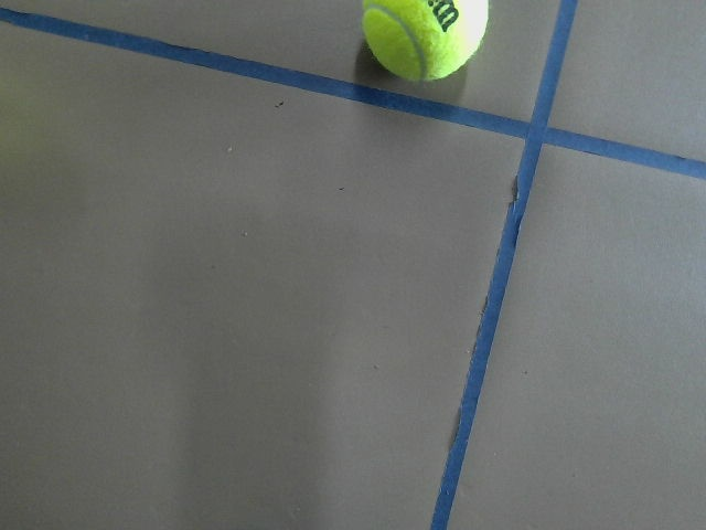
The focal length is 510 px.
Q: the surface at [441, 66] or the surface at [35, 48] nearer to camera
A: The surface at [441, 66].
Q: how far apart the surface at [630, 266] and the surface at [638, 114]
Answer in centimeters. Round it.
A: Around 9 cm.
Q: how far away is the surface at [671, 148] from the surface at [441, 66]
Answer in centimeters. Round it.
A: Around 16 cm.
